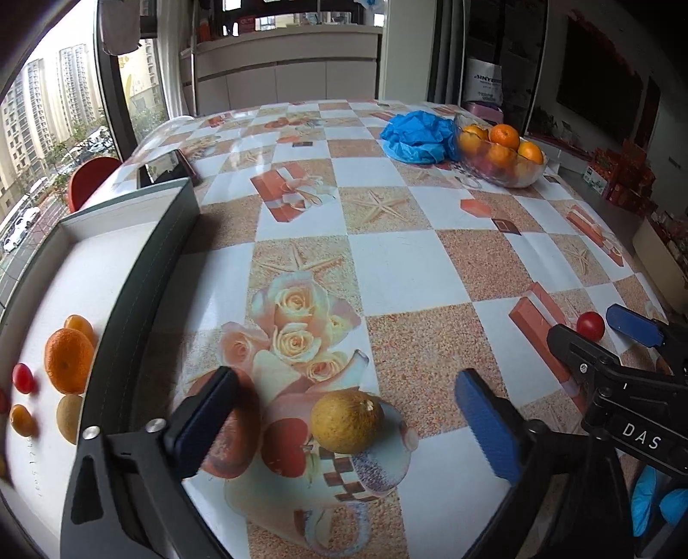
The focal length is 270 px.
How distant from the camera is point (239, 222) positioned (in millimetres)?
186

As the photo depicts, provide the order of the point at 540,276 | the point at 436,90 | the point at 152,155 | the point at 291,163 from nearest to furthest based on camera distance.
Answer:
the point at 540,276 < the point at 291,163 < the point at 152,155 < the point at 436,90

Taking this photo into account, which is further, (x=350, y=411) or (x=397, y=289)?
(x=397, y=289)

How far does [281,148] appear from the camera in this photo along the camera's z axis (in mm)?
282

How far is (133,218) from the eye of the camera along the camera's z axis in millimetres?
181

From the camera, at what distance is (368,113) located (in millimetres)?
404

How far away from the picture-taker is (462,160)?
0.842 ft

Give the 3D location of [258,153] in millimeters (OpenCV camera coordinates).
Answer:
(-106, -168, 274)

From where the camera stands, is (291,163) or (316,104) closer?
(291,163)

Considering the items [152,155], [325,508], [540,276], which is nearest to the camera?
[325,508]

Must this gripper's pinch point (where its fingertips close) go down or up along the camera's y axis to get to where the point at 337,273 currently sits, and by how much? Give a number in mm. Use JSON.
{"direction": "up", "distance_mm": 47}

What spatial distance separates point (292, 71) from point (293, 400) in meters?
1.625

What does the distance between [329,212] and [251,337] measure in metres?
0.112

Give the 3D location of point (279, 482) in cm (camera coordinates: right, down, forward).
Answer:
(-2.7, 7.6, 8.5)

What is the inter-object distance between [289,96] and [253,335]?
1.594 m

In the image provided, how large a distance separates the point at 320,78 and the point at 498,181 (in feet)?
4.733

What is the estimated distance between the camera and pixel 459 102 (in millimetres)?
1159

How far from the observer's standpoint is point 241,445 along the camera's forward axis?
94 millimetres

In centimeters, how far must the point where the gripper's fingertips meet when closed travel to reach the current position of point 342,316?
2.4

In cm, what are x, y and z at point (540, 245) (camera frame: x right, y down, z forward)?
(16.8, -4.2, 18.3)

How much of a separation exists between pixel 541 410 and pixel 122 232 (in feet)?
1.131

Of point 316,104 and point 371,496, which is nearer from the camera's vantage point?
point 371,496

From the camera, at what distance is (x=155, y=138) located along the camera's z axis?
1.257 ft

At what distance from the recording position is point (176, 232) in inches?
6.16

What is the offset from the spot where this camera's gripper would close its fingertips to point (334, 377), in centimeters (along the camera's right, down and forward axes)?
(-0.5, 0.3, -1.4)

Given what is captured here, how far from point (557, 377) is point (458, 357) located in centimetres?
6.8

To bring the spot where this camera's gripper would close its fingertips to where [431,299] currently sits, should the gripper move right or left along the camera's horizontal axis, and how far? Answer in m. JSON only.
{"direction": "right", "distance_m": 0.048}
